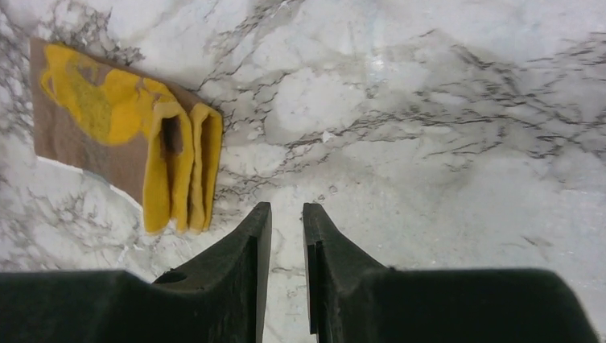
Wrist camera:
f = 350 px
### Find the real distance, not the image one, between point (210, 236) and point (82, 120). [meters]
Around 0.182 meters.

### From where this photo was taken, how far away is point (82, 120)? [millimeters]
Close to 354 millimeters.

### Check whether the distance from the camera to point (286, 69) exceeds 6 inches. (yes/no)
Yes.

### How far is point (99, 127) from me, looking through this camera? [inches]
Roughly 13.5 inches.

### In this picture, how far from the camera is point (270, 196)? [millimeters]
Looks like 275 millimeters.

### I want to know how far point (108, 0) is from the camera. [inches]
About 12.3 inches from the camera.

